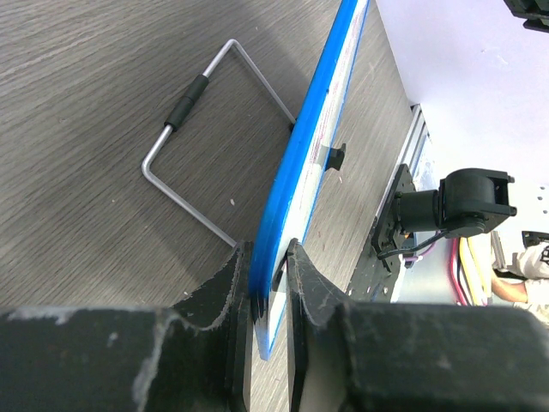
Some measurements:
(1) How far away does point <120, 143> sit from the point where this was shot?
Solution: It's about 20.6 cm away.
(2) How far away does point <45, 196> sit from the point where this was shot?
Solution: It's about 17.3 cm away.
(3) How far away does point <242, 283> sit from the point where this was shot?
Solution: It's about 9.5 cm away.
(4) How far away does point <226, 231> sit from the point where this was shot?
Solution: It's about 26.4 cm away.
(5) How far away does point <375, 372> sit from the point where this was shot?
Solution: It's about 3.1 cm away.
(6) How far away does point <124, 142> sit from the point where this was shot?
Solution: It's about 20.8 cm away.
